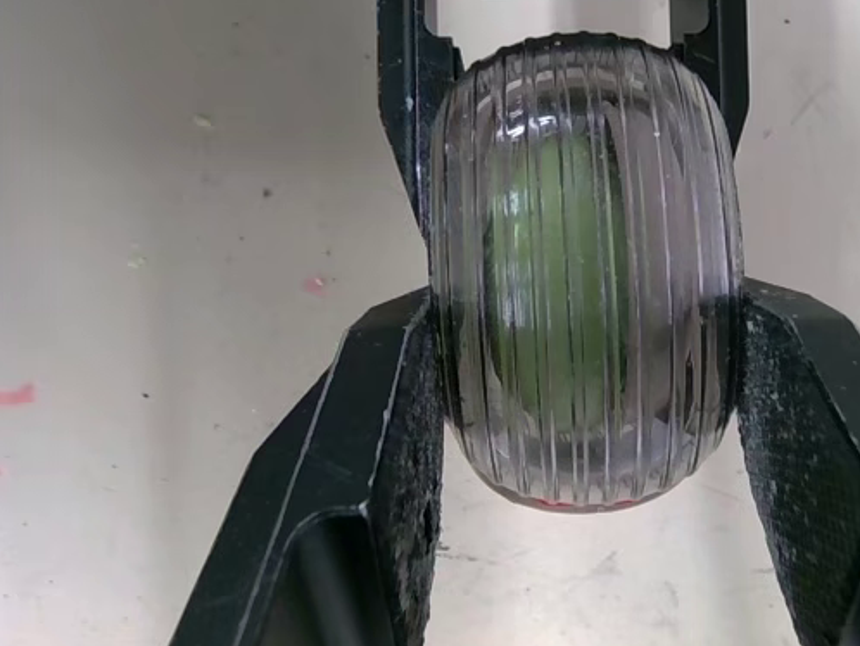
Planning a pinch grasp on the green soap: how wide is it?
0.7 inches
Estimate how far from the lens the green soap is.
3.4 inches
How long is the green soap, measured along its longest visible side?
1.5 inches
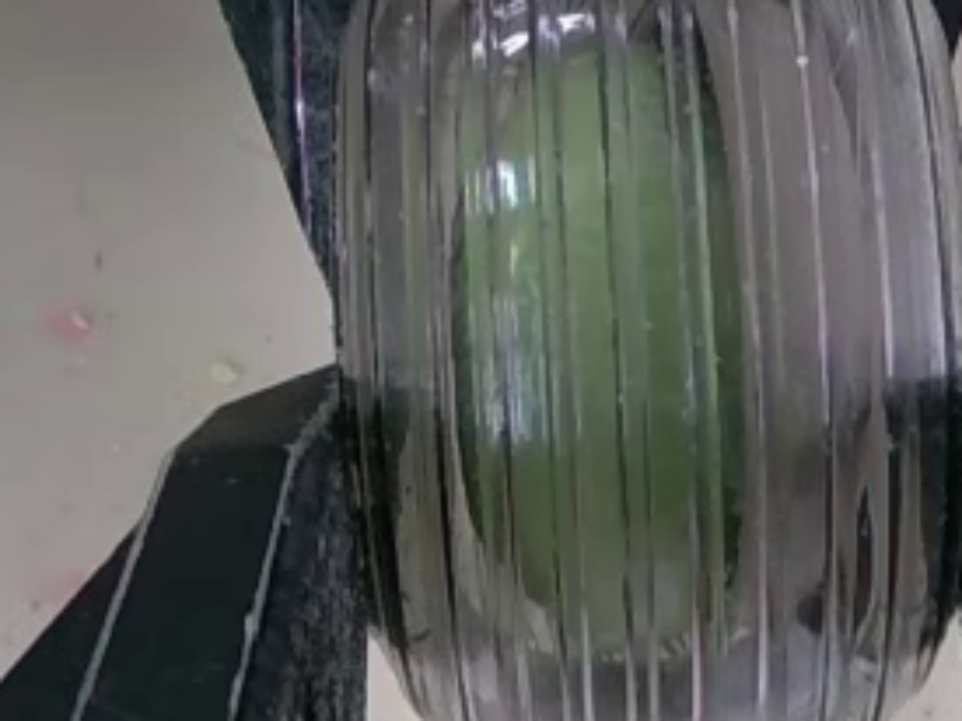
Planning a pinch grasp on the green soap bar: how wide is it?
0.7 inches
Estimate how far from the lens the green soap bar is.
3.3 inches
How long is the green soap bar, measured along its longest visible side?
1.5 inches
